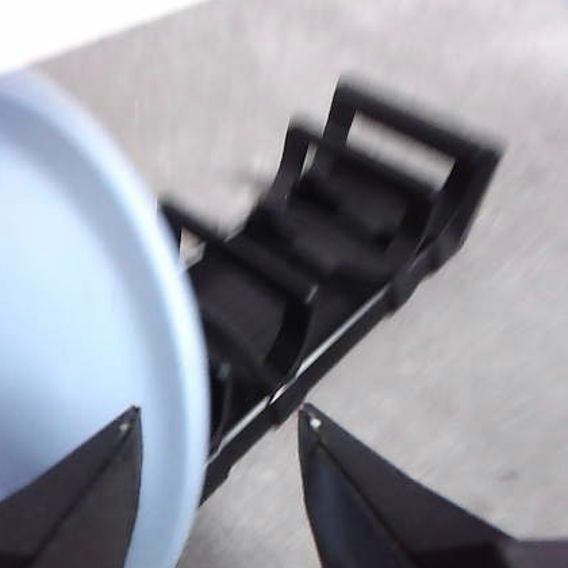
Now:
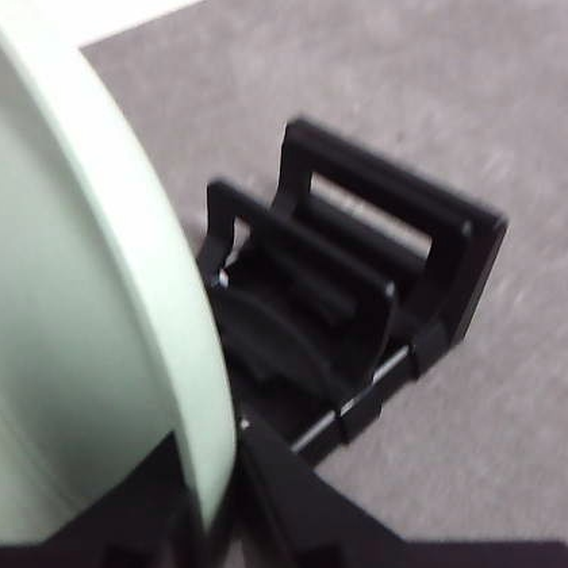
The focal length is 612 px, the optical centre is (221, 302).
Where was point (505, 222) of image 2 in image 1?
[501, 153]
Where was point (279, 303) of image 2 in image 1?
[330, 222]
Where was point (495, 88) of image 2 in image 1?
[464, 73]
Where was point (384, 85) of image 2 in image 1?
[378, 68]
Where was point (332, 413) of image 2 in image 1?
[381, 291]
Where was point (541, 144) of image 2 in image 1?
[502, 115]
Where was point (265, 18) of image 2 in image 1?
[270, 10]
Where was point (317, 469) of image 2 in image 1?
[373, 330]
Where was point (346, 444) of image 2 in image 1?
[391, 314]
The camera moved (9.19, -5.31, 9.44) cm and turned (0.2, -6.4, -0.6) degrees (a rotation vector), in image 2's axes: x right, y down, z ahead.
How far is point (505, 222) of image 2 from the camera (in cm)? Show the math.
In image 1: (501, 153)
Lens distortion: small
With the camera's turn undone = (501, 153) rotated by (-0.2, 6.4, 0.6) degrees = (590, 150)
Shift in x = 590 - 505 = 85 px
Pixels from centre = 590 - 221 = 369 px
Depth = (focal length * move right - pixels from centre * move ahead) / shift = (612 * 9.19 - 369 * 9.44) / 85 = (5624.28 - 3483.36) / 85 = 2140.92 / 85 = 25.2 cm
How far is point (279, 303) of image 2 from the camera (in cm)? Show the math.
In image 1: (330, 222)
Lens distortion: small
With the camera's turn undone = (330, 222) rotated by (-0.2, 6.4, 0.6) degrees = (403, 224)
Shift in x = 403 - 279 = 124 px
Pixels from centre = 403 - 221 = 182 px
Depth = (focal length * move right - pixels from centre * move ahead) / shift = (612 * 9.19 - 182 * 9.44) / 124 = (5624.28 - 1718.08) / 124 = 3906.2 / 124 = 31.5 cm
